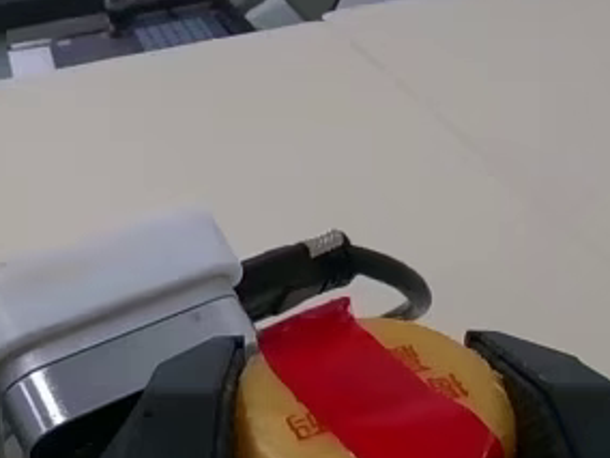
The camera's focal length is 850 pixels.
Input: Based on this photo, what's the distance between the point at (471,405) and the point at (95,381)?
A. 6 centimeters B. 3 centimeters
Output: A
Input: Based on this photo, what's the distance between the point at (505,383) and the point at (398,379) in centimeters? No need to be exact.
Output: 1 centimeter
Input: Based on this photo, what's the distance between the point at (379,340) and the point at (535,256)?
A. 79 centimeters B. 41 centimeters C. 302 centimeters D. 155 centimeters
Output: B
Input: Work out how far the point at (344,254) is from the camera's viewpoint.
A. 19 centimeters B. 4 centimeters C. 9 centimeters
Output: A
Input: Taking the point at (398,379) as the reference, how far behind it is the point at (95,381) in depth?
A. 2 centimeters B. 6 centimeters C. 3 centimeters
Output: C
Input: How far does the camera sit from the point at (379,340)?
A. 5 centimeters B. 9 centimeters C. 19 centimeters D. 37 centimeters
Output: B
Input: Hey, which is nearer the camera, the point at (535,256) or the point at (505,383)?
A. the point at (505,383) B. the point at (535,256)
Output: A
